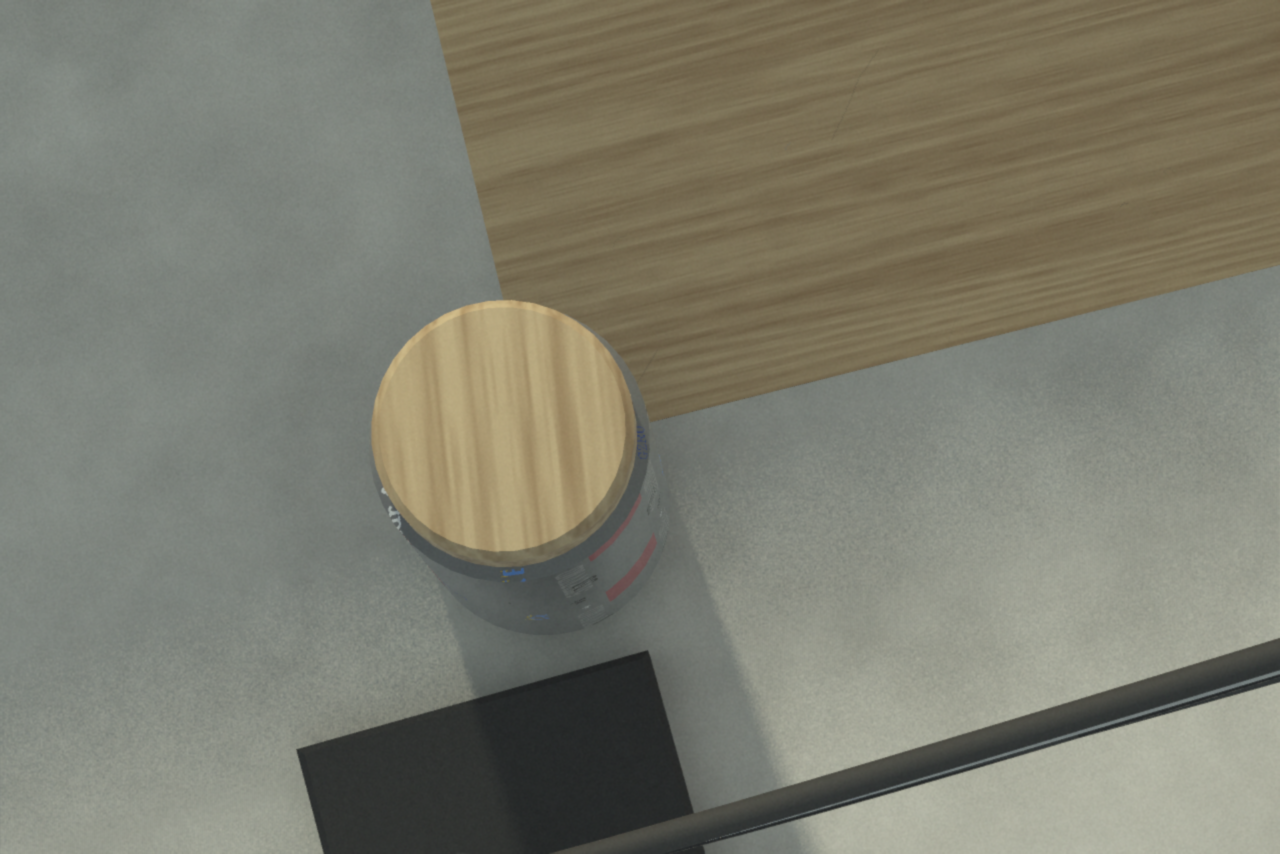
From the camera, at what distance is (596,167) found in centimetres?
107.1

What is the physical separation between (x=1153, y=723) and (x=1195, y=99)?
0.542 feet

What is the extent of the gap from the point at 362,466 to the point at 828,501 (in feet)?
0.40

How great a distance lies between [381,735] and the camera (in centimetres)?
103.6

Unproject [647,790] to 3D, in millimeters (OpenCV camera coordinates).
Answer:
(2, 93, 1030)

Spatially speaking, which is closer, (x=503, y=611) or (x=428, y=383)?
(x=428, y=383)

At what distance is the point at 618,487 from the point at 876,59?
0.20 meters

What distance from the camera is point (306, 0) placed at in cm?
108.2

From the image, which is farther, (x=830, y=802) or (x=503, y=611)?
(x=503, y=611)

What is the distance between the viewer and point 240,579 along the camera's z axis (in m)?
1.06

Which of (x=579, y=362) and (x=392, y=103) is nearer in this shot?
(x=579, y=362)

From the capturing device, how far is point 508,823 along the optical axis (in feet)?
3.38

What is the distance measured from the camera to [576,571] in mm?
940

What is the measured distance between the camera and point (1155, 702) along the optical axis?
32.32 inches

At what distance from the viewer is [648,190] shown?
1.07m

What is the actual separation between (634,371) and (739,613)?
0.228 ft

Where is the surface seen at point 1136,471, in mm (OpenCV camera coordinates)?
(129, 12, 1052)
